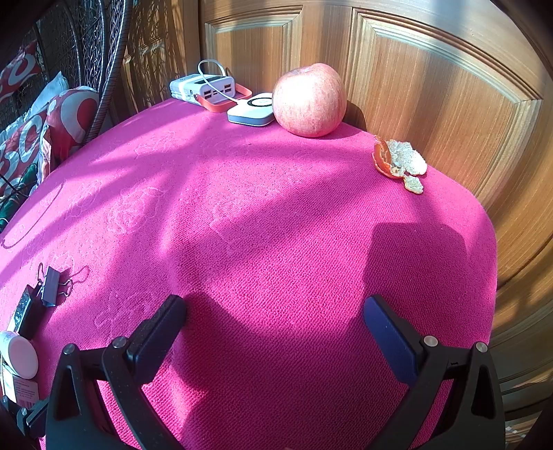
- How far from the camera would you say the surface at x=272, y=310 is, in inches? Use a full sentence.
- From the viewpoint of this photo, the surface at x=272, y=310 is 4.2 in away.
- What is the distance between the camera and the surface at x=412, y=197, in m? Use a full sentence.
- The estimated depth of the surface at x=412, y=197 from the camera is 0.158 m.
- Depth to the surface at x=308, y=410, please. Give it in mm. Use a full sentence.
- The surface at x=308, y=410 sits 75 mm from the camera.
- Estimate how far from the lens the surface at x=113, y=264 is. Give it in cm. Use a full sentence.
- Seen from the camera, the surface at x=113, y=264 lies at a depth of 12.1 cm.
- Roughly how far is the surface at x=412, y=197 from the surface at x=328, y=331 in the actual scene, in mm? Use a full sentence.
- The direct distance between the surface at x=412, y=197 and the surface at x=328, y=331 works out to 138 mm.
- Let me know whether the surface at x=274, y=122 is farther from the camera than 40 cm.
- no
